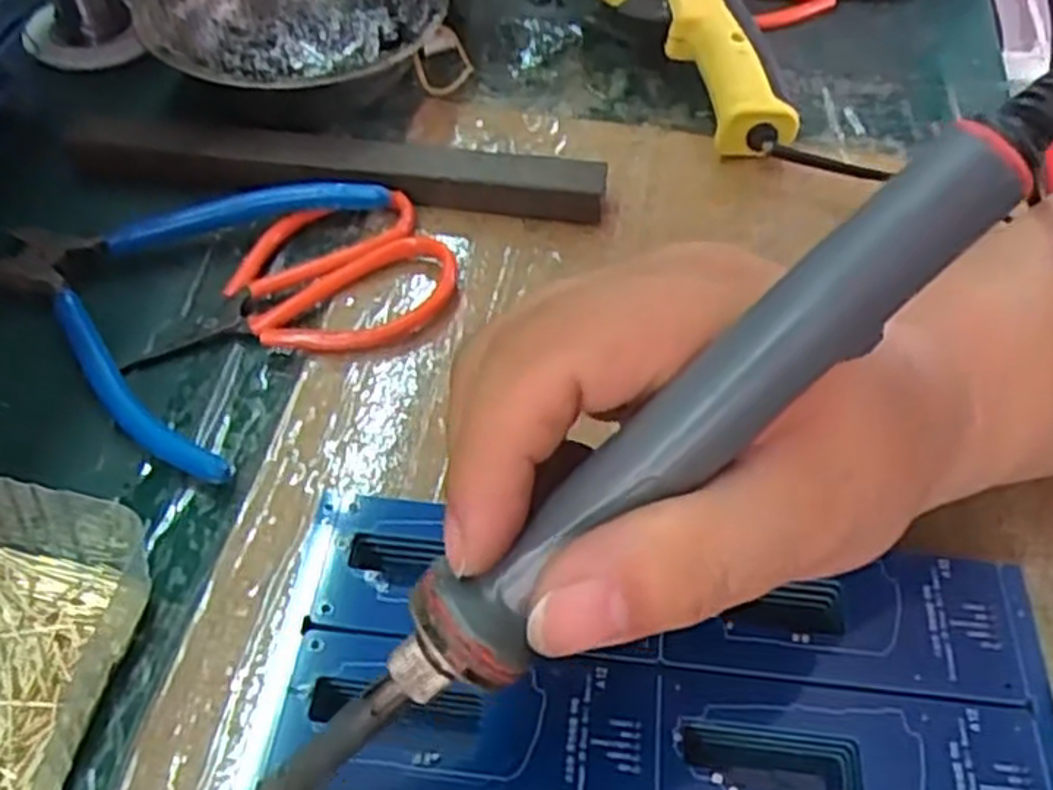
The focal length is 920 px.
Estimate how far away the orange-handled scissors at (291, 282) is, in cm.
33.2
